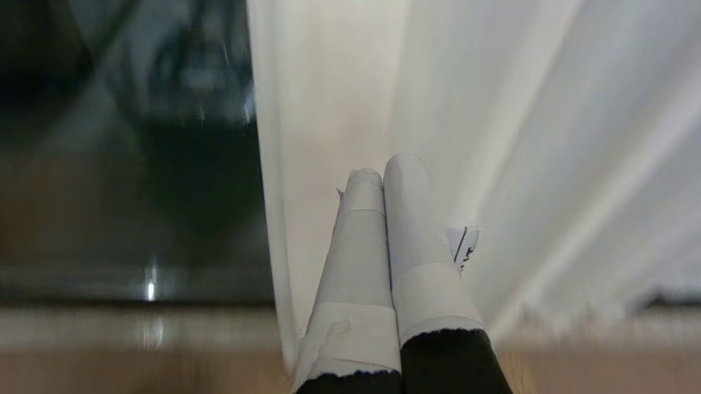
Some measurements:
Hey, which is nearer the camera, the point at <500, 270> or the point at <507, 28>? point at <507, 28>
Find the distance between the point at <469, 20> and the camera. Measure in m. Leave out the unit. 0.401
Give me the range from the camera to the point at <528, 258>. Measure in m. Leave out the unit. 0.760
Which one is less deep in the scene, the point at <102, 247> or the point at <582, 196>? point at <582, 196>
